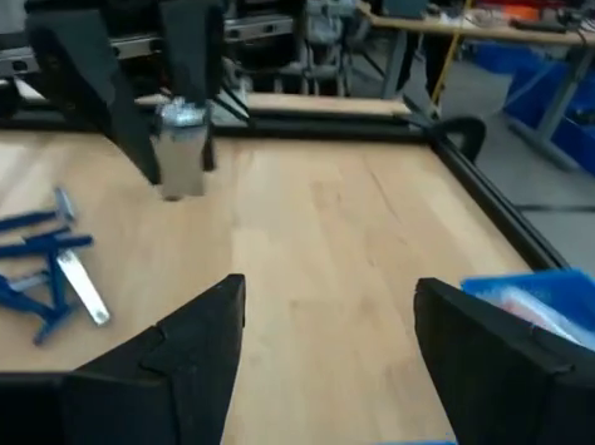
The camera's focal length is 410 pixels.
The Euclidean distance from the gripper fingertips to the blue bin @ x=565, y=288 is 11.8 inches.
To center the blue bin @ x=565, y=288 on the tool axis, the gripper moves 8.3 inches right and 4.2 inches down.
